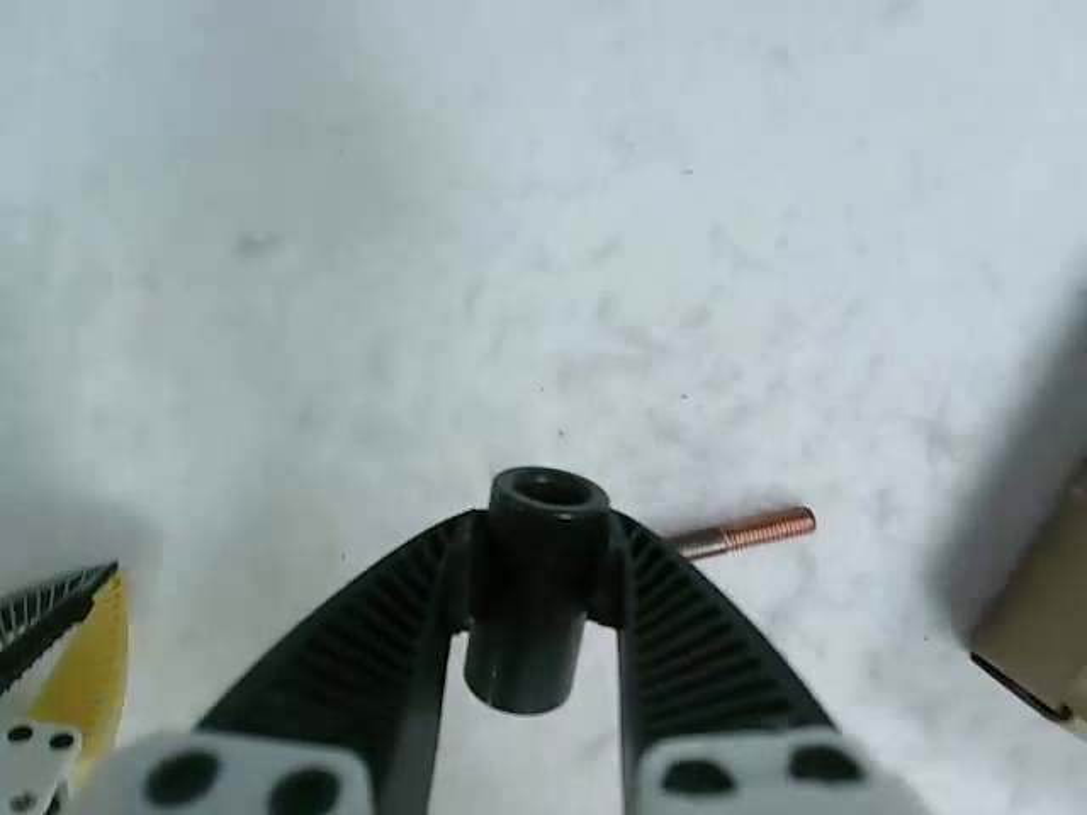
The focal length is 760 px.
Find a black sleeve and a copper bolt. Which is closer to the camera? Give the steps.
Black sleeve: pixel (539, 612), depth ≈ 12.3 cm
Copper bolt: pixel (744, 533), depth ≈ 24.0 cm
Comparison: 12.3 < 24.0
Closer to the camera: black sleeve
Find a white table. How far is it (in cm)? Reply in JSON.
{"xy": [338, 202], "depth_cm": 24.9}
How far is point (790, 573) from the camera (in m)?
0.25
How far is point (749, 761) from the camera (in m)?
0.08
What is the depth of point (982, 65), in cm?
22.8
